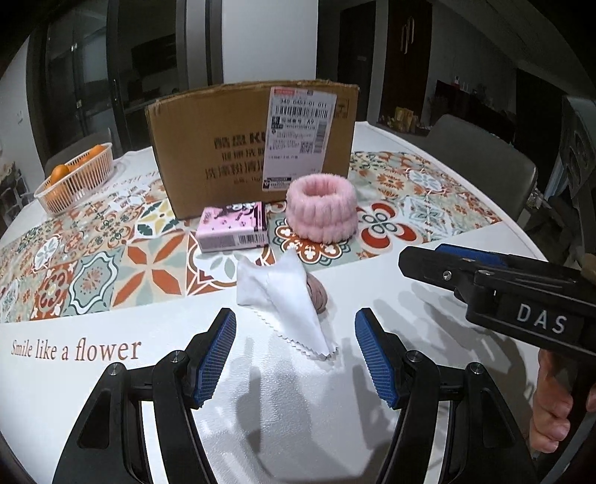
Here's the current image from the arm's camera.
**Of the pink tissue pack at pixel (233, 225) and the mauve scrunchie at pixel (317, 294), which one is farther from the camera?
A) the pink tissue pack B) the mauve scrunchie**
A

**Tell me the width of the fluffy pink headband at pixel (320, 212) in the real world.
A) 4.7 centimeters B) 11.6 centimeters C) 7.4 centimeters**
C

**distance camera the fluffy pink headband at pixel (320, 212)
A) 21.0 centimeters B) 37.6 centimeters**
A

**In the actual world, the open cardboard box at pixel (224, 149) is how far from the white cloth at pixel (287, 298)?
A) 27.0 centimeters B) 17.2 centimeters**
B

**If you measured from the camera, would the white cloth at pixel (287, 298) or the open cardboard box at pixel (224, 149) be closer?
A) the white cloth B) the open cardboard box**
A

